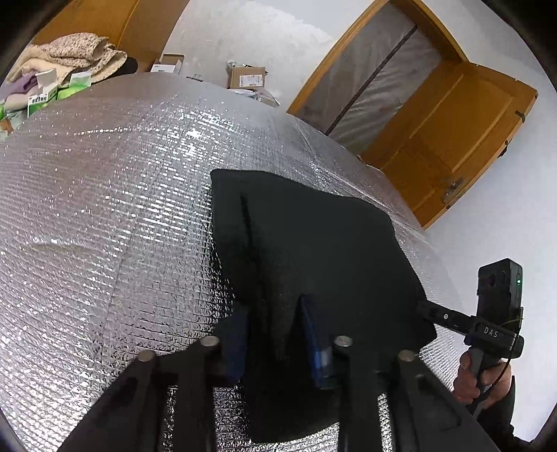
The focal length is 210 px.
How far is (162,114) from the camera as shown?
0.230 metres

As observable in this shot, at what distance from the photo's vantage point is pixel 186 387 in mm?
50

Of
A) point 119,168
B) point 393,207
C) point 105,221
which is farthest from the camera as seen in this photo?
point 393,207

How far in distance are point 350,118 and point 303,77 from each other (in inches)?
25.09

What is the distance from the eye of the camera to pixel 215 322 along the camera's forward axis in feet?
0.396

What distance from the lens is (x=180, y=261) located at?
0.435ft

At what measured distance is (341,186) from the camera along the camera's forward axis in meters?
0.371

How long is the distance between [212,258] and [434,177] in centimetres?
130.8

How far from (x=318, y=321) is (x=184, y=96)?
1.385 ft

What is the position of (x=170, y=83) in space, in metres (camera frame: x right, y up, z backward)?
(-0.234, 0.354, -0.329)

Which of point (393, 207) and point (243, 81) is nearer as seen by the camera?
point (393, 207)

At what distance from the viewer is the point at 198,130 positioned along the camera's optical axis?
24.5 centimetres

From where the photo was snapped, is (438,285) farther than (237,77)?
No

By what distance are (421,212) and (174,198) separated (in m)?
1.240

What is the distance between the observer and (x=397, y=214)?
0.489 m

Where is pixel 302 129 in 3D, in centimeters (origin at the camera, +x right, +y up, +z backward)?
(7.0, 30.5, -50.8)

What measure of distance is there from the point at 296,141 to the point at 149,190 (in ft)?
1.095

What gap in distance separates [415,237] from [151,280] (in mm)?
567

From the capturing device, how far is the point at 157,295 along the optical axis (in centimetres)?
11.1

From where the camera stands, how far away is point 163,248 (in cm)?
13.1

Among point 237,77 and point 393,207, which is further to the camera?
point 237,77

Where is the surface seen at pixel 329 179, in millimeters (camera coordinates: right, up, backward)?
(93, 112, -356)

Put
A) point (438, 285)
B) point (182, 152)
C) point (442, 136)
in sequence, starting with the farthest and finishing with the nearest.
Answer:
1. point (442, 136)
2. point (438, 285)
3. point (182, 152)
